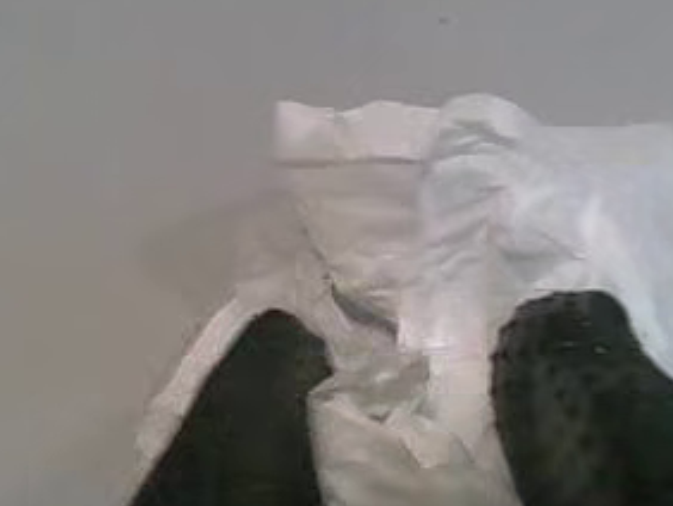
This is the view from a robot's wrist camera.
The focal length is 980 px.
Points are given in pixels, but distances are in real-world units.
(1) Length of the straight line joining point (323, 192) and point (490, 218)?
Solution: Around 20 mm.
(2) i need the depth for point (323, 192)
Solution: Looks like 114 mm.
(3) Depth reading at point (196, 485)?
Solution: 68 mm.
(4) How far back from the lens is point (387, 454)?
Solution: That's 84 mm.
